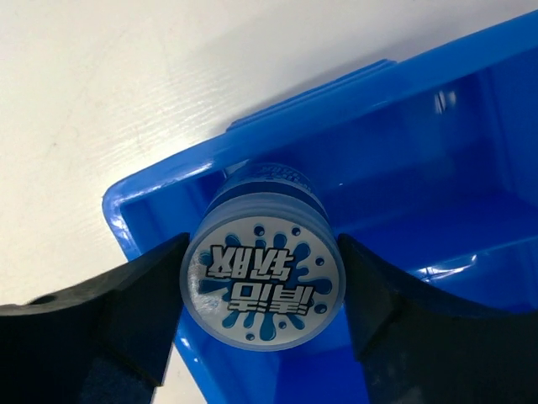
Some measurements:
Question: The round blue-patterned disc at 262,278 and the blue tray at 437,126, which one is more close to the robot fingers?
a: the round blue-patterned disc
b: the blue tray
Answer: a

